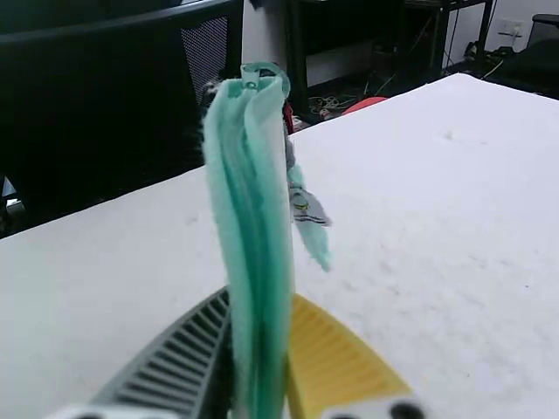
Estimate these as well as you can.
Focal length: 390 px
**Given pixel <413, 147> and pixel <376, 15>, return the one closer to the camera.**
pixel <413, 147>

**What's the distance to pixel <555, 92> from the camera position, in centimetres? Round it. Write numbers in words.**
one hundred forty-five centimetres

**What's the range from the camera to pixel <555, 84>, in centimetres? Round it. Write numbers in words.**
one hundred forty-four centimetres

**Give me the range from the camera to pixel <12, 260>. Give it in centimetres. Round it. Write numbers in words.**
forty-two centimetres

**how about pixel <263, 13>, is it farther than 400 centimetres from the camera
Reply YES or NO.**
NO

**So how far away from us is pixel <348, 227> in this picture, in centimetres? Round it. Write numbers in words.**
forty-one centimetres

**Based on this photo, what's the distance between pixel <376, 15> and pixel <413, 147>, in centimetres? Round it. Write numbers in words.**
two hundred thirty-three centimetres

